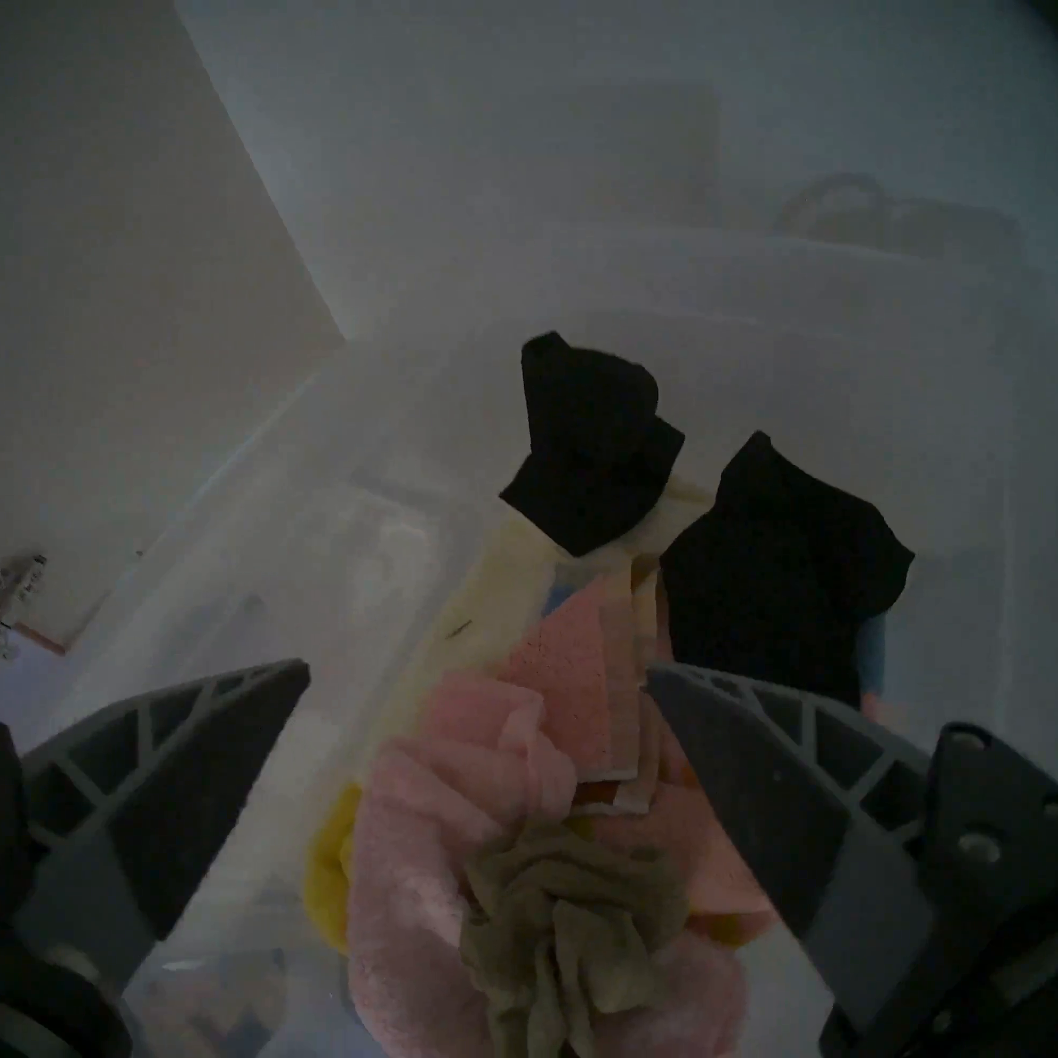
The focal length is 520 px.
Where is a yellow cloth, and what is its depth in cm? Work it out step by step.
Location: (328, 857)
Edges: (323, 938), (335, 801)
Size in the image = sqrt((335 - 323)**2 + (938 - 801)**2) = 138 px
True size ~ 7.6 cm
Distance from the camera = focal length * true size / size in the image = 520 * 7.6 / 138 = 28.6 cm
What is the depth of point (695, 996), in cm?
17.2
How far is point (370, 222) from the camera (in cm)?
50.9
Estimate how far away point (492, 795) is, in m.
0.236
